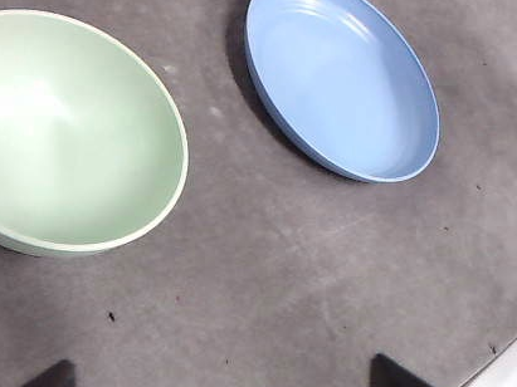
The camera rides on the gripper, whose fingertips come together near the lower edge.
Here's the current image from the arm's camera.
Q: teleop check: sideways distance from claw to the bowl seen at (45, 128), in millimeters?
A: left: 105 mm
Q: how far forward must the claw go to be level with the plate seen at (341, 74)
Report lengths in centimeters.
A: 41.4 cm
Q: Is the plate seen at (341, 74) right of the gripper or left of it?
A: right
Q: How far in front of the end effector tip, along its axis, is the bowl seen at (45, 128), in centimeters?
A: 22.9 cm
